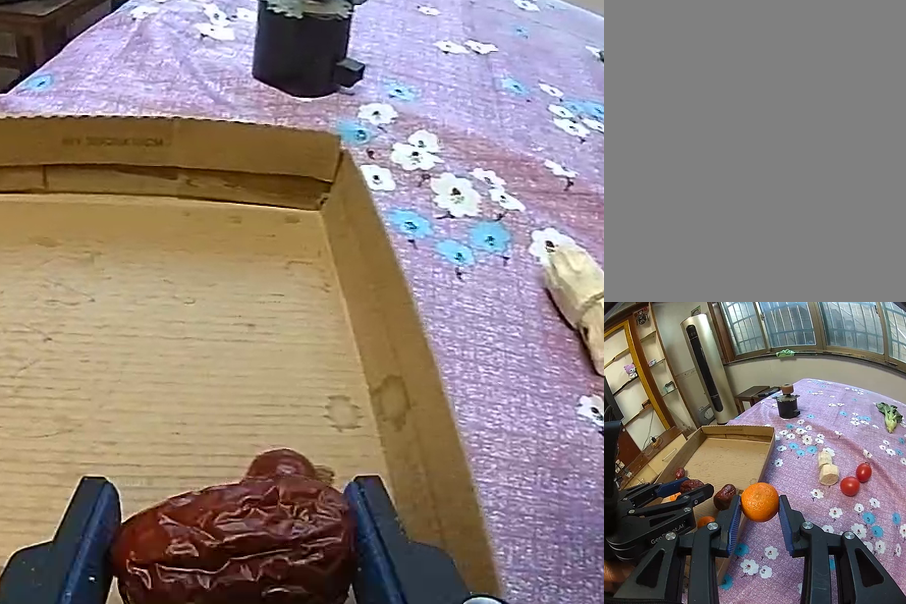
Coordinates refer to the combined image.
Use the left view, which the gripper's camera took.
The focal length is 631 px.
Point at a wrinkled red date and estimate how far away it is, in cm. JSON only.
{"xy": [234, 560], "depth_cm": 9.9}
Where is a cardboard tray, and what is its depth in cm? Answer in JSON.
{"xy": [117, 143], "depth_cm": 25.1}
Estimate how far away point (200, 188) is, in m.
0.271
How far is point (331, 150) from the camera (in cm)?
25.9
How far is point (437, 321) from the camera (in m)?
0.247
